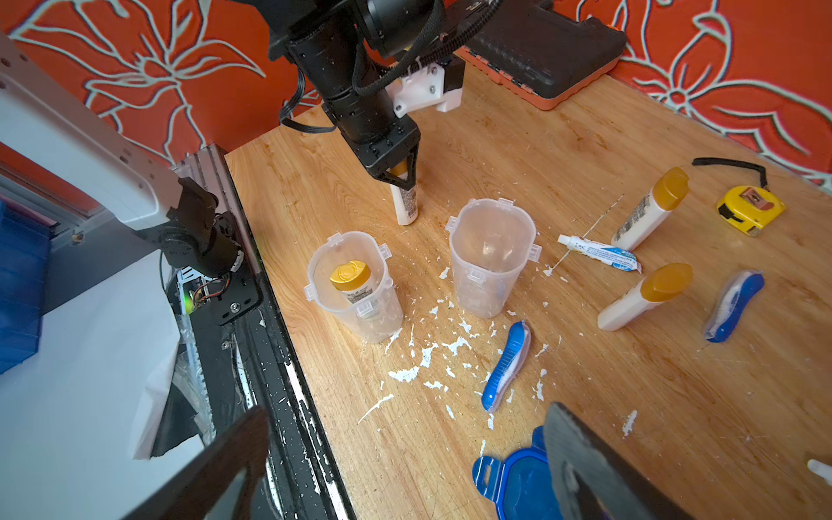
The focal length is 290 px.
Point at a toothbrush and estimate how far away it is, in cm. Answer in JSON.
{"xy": [518, 342], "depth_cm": 34.7}
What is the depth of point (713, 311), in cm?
34.6
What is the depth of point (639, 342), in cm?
34.2
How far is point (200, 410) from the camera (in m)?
0.380
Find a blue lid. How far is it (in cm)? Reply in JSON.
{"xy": [515, 482], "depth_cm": 29.4}
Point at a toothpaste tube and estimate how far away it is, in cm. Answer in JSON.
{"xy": [611, 255], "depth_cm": 37.9}
